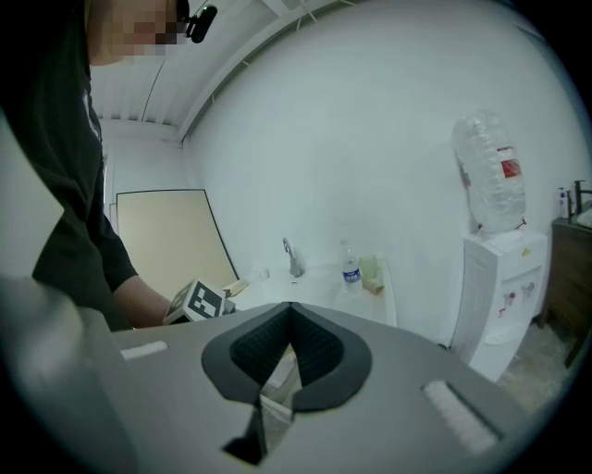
1. What's the spatial distance between the point at (x=191, y=177) and the sink at (x=318, y=283) in centimeters? No need to be exact.
197 centimetres.
2. Give me the range from the camera to the sink at (x=318, y=283). In centimeters, please. No need to be exact.
73 centimetres.
3. Estimate the camera's range to the point at (x=210, y=255). In centimeters, please. No need to be exact.
125 centimetres.
